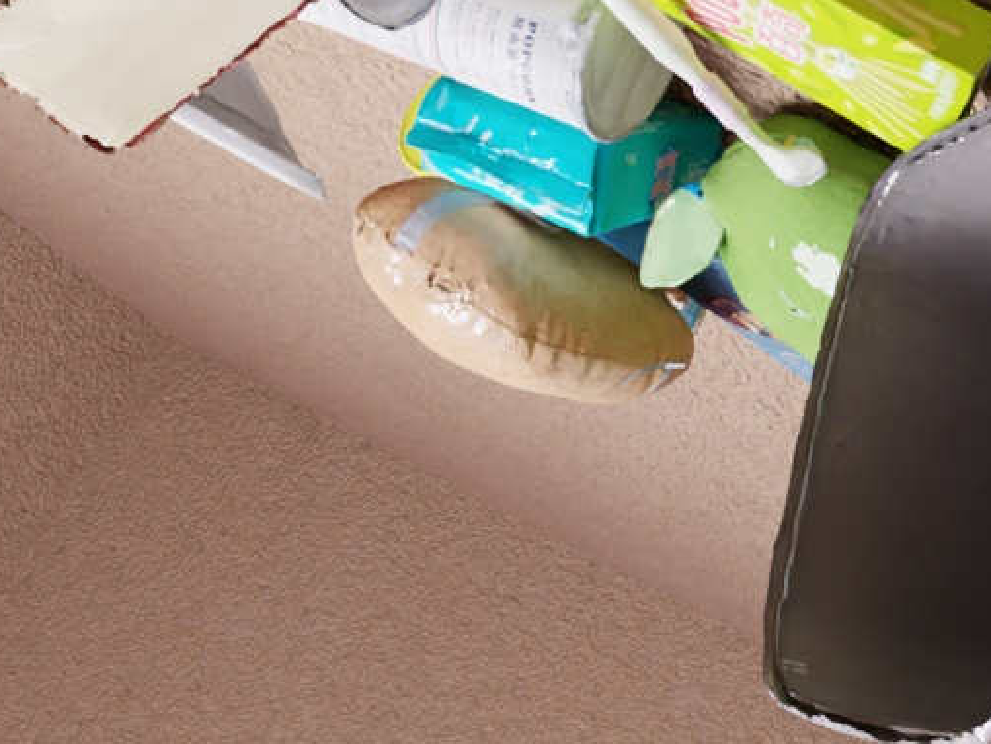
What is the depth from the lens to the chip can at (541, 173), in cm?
97.0
